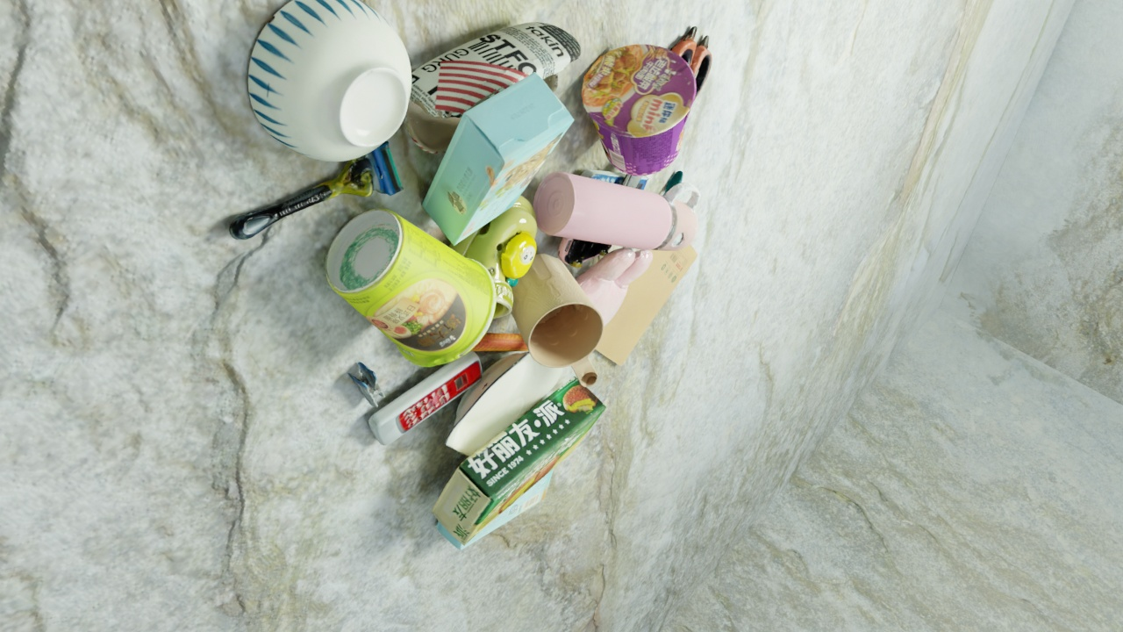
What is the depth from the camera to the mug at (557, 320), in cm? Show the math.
Edge pixels: (523, 275), (594, 383)
Actual size parallel to the image plane ≈ 14.1 cm
Apparent size = sqrt((594 - 523)^2 + (383 - 275)^2) = 129 px
Focal length ≈ 810 px
Depth = focal length * actual size / apparent size = 810 * 14.1 / 129 = 88.5 cm
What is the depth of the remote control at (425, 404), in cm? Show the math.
Edge pixels: (373, 434), (480, 360)
Actual size parallel to the image plane ≈ 13.9 cm
Apparent size = sqrt((480 - 373)^2 + (434 - 360)^2) = 130 px
Depth = focal length * actual size / apparent size = 810 * 13.9 / 130 = 86.6 cm
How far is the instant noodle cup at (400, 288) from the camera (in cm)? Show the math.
Edge pixels: (345, 224), (477, 344)
Actual size parallel to the image plane ≈ 15.4 cm
Apparent size = sqrt((477 - 345)^2 + (344 - 224)^2) = 178 px
Depth = focal length * actual size / apparent size = 810 * 15.4 / 178 = 70.1 cm
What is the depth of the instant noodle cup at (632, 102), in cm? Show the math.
Edge pixels: (638, 44), (638, 176)
Actual size parallel to the image plane ≈ 13.6 cm
Apparent size = 176 - 44 = 132 px
Depth = focal length * actual size / apparent size = 810 * 13.6 / 132 = 83.5 cm
